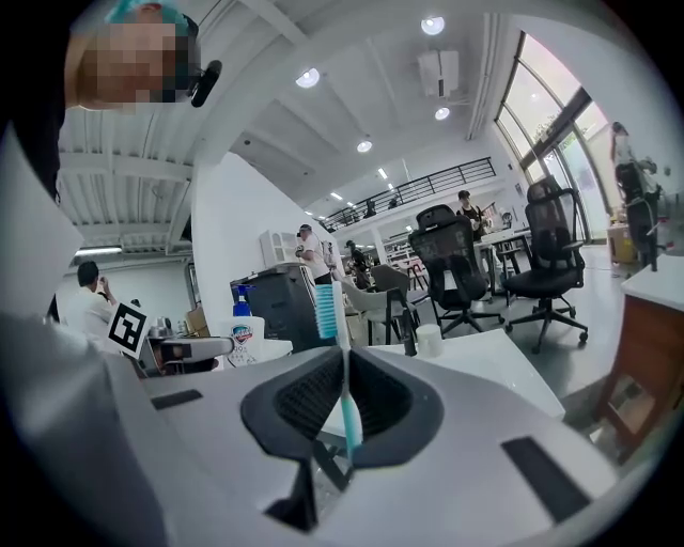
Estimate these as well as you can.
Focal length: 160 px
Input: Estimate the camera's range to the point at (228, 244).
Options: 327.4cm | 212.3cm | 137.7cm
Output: 212.3cm
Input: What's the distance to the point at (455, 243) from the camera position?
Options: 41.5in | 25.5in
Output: 41.5in
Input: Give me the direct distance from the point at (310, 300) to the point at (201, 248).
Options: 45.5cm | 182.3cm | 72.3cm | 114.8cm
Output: 114.8cm
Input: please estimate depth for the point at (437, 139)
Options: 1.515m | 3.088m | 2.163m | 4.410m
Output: 4.410m
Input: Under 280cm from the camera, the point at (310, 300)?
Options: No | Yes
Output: Yes
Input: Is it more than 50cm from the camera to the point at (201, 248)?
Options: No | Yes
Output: Yes
